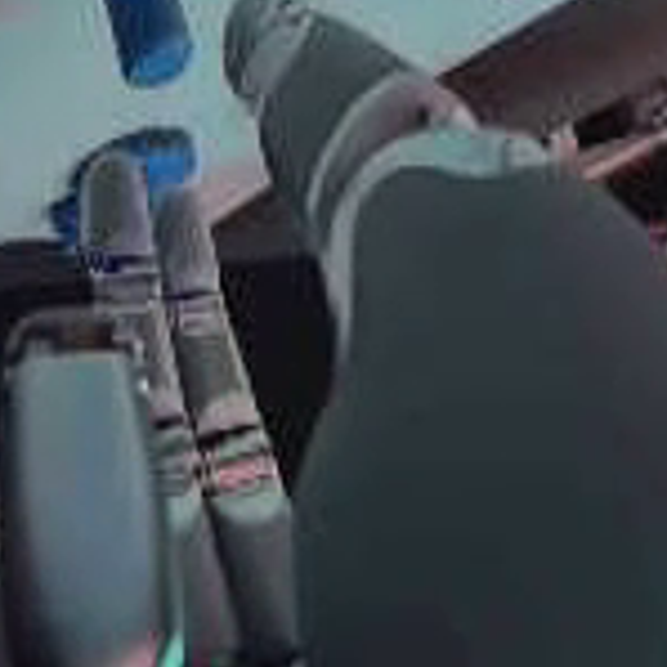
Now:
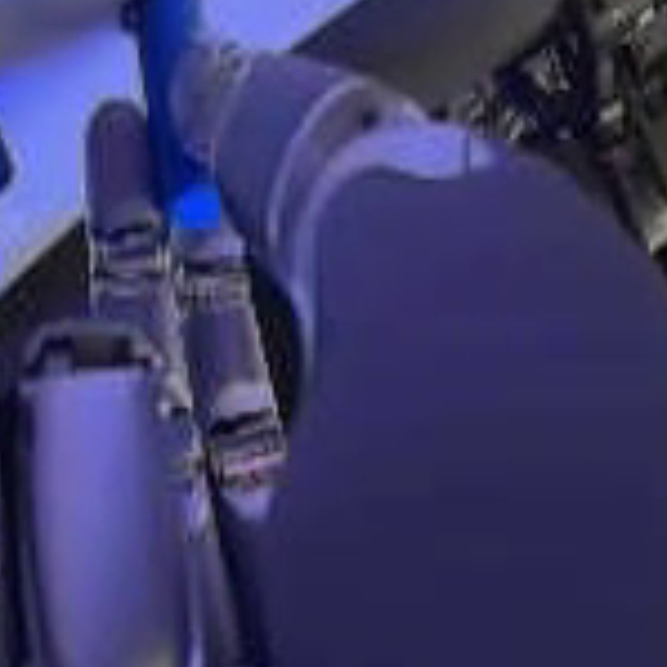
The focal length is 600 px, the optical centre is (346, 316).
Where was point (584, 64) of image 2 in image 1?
out of view
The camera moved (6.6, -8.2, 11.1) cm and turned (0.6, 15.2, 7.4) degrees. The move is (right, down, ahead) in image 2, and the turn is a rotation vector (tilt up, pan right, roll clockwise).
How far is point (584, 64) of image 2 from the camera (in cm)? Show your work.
Same point in image 1: out of view, so can't triangulate
Depth by eye ≈ 58.6 cm
